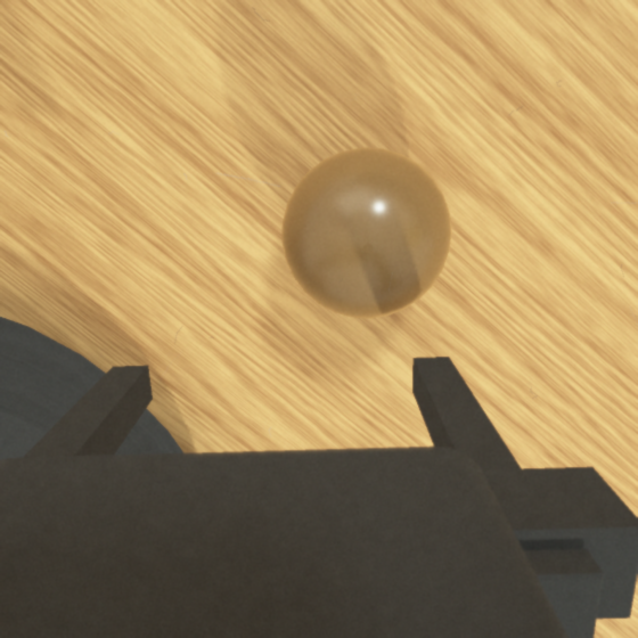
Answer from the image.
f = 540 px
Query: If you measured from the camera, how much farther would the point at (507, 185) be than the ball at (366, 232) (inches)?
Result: 1.9 inches
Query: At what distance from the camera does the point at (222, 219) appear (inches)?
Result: 8.4 inches
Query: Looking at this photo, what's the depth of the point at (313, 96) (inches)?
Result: 7.8 inches
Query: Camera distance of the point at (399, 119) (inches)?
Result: 7.8 inches
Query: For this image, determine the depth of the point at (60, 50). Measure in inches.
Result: 7.8 inches
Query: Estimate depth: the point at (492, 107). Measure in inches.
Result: 7.7 inches
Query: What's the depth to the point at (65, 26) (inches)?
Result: 7.7 inches
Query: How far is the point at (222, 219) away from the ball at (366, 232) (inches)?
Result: 3.1 inches
